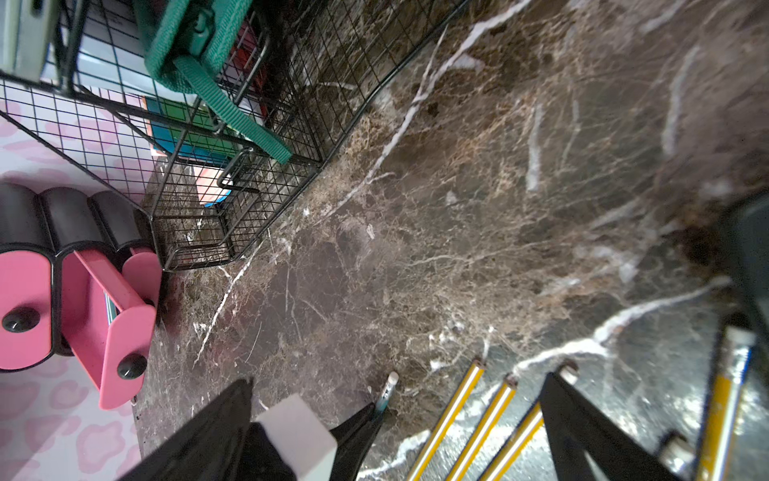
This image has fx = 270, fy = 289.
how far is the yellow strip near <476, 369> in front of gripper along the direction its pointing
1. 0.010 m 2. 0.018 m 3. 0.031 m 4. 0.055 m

4.

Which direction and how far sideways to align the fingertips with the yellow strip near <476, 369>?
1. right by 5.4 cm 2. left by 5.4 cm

1.

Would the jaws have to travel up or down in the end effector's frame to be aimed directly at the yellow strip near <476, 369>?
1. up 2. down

2.

